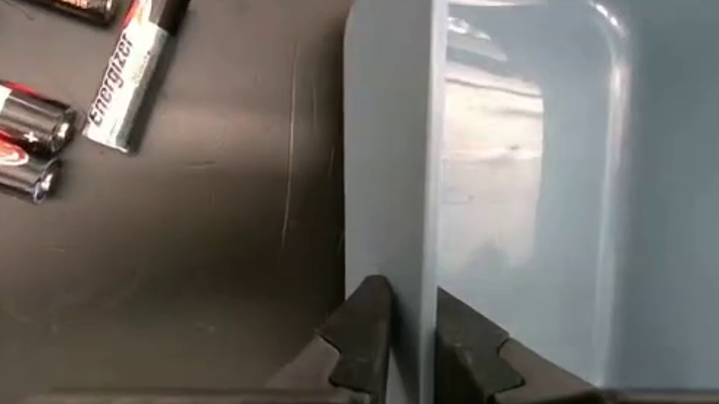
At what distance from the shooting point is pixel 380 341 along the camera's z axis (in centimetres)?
7.2

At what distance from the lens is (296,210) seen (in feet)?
0.54

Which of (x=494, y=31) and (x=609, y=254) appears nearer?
(x=494, y=31)

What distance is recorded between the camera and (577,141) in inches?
7.49

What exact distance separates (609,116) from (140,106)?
0.17m

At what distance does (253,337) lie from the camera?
0.16 metres

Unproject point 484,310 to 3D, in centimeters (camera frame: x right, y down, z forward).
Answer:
(4.9, 4.3, 18.8)

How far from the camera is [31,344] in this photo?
0.14m

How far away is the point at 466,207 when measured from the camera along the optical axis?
7.12 inches

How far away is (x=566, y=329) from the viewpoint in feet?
0.65

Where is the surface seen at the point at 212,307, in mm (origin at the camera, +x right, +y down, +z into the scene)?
(-49, 35, 156)

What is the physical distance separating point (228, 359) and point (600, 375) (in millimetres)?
156

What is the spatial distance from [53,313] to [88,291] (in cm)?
1.2

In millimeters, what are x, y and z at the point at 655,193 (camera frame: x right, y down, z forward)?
(117, -3, 189)

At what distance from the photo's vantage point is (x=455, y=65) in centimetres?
17.4

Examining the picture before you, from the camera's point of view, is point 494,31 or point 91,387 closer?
point 91,387

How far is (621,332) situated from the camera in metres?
0.20

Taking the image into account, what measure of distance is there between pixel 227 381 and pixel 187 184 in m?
0.07

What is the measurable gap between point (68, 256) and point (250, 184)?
59 millimetres

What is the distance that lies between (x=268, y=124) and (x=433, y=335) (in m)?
0.10

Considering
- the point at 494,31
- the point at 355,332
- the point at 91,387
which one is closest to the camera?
the point at 355,332

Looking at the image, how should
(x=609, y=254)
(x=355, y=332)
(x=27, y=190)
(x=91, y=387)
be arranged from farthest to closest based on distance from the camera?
(x=609, y=254)
(x=91, y=387)
(x=27, y=190)
(x=355, y=332)

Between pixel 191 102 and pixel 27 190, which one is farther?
pixel 191 102
